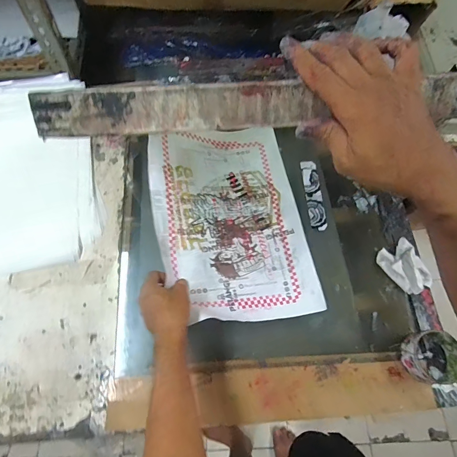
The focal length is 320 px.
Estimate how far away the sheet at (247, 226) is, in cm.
61.3
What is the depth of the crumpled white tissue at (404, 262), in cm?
61.1
